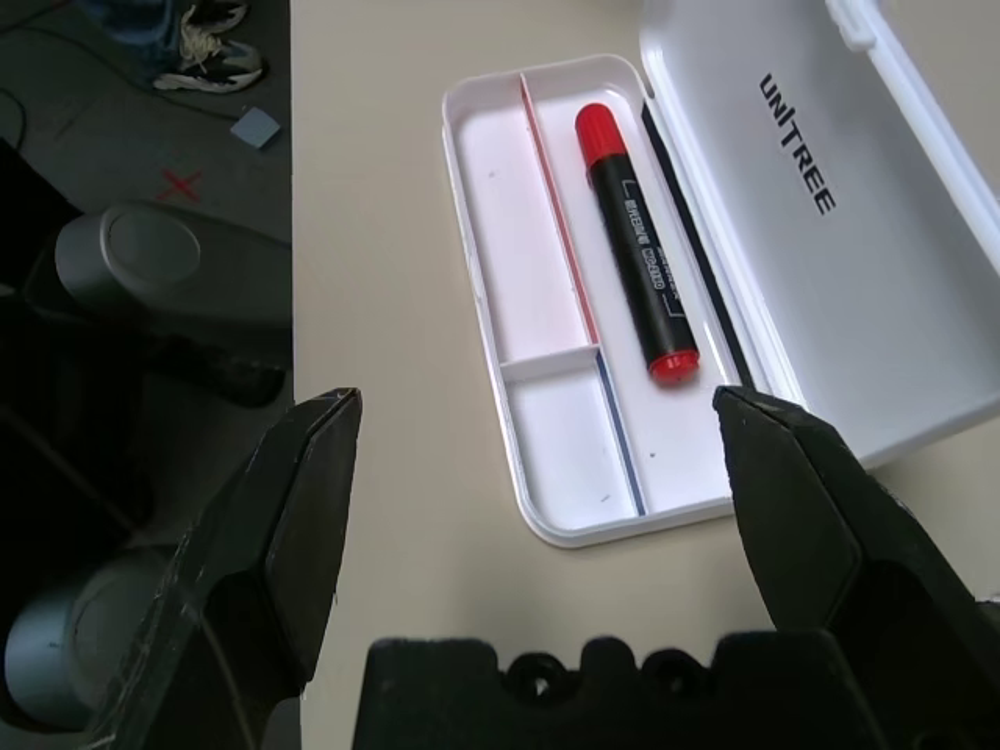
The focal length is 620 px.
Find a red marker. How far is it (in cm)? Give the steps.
Location: (635, 241)
Endpoints: (613, 252), (656, 239)
Apparent size = sqrt((656 - 613)**2 + (252 - 239)**2) = 45 px
Real size ~ 1.6 cm
Distance from the camera = focal length * real size / apparent size = 620 * 1.6 / 45 = 22.0 cm
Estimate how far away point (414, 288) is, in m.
0.244
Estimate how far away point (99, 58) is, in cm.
136.0
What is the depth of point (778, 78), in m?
0.192
